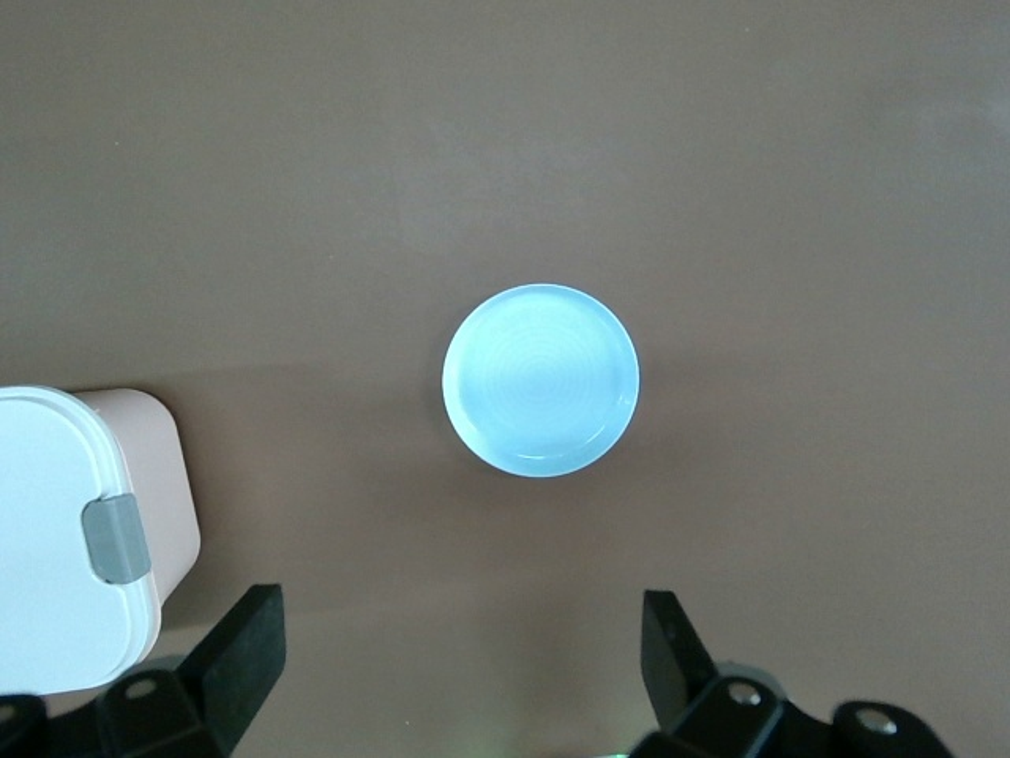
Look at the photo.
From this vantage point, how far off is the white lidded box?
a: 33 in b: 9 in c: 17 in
c
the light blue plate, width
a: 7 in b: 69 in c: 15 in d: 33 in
a
